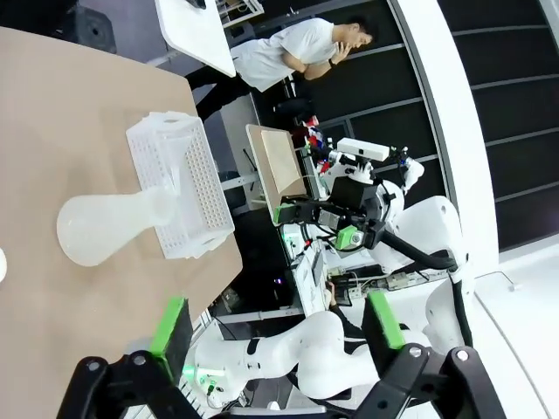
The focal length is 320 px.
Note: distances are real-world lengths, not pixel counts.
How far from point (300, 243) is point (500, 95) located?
4.246 meters

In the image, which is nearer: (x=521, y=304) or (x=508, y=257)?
(x=521, y=304)

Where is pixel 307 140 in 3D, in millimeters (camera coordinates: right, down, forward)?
(369, -963, 3993)

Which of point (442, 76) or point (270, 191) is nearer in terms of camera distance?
point (270, 191)

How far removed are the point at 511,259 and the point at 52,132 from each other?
563.6 centimetres

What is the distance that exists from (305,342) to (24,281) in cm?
60.6

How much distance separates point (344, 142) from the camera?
18.13 inches

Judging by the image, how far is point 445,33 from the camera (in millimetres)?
3744

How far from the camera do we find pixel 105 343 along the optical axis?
39.0 centimetres

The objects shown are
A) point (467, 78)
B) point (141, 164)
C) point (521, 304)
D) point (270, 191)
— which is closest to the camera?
point (141, 164)

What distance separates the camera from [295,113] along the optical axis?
154.27 inches

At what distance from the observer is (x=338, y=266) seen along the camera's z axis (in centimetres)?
295.2

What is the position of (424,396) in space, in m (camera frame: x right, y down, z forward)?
(0.053, 0.066, 0.093)

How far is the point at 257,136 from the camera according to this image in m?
1.810

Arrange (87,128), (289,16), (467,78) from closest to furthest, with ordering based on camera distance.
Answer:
(87,128) < (467,78) < (289,16)

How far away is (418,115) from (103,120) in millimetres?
4782

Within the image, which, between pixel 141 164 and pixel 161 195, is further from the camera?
pixel 141 164

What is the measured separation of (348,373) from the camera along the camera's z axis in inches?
25.08

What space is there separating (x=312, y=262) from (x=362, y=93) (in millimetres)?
3314

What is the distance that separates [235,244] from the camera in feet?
2.999

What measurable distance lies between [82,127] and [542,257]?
5661 mm

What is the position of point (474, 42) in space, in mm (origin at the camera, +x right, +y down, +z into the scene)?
(3001, -2651, 3646)

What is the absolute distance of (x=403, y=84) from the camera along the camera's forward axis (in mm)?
4302
